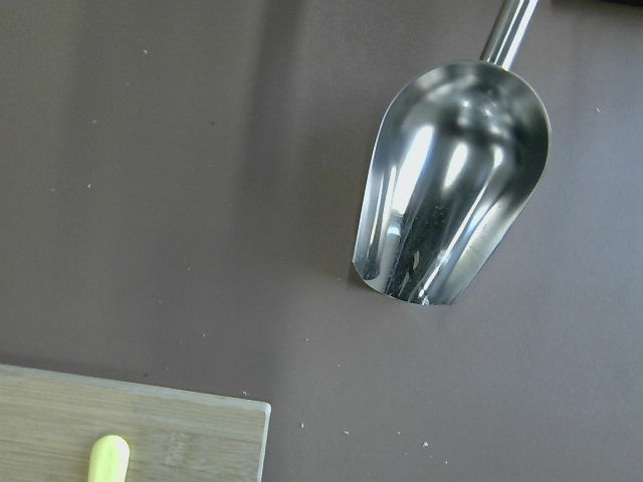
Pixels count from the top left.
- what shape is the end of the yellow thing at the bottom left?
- rounded
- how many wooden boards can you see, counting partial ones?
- just one
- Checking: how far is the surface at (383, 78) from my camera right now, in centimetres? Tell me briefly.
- Measured from the camera, the surface at (383, 78) is 30.7 centimetres away.
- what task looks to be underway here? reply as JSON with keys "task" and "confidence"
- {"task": "unclear, maybe picking up or moving the scoop", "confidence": "low"}
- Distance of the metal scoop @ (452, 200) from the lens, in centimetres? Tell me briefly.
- The range from the camera to the metal scoop @ (452, 200) is 28.0 centimetres.
